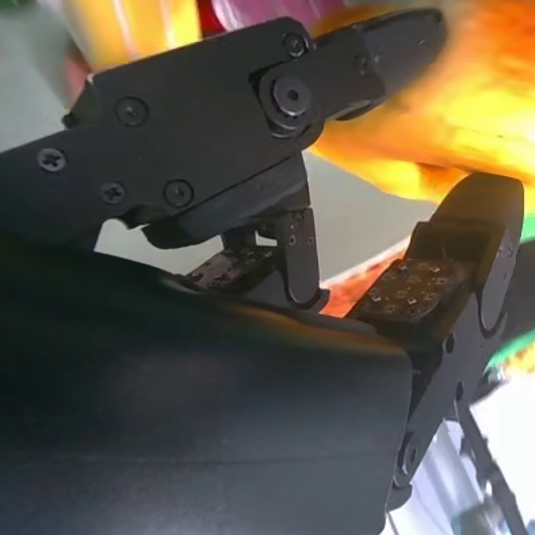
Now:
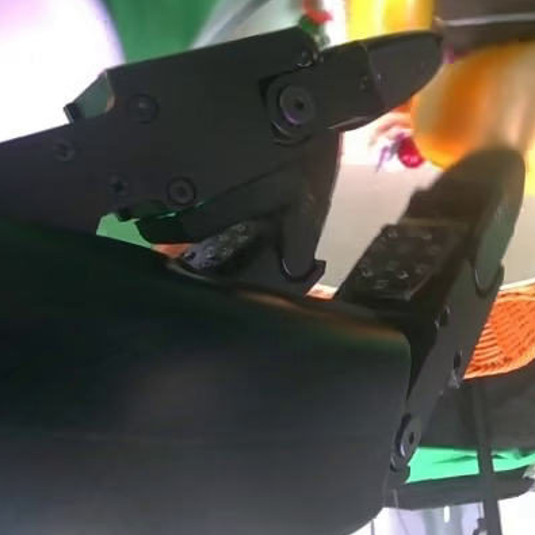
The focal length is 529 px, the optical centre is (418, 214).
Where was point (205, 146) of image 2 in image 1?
on the gripper
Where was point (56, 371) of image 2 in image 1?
on the gripper
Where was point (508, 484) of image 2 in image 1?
[477, 390]
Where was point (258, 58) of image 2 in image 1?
on the gripper
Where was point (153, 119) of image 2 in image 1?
on the gripper
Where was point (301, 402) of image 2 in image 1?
on the gripper
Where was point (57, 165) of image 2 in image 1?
on the gripper
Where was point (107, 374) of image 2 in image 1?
on the gripper
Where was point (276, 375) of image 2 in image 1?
on the gripper
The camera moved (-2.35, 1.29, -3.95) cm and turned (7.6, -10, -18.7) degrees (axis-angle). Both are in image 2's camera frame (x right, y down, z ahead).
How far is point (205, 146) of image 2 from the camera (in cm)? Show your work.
Match in image 1: it moves with the camera, so can't triangulate
Estimated depth ≈ 9.9 cm
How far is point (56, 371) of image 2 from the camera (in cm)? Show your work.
Match in image 1: it moves with the camera, so can't triangulate
Estimated depth ≈ 6.1 cm
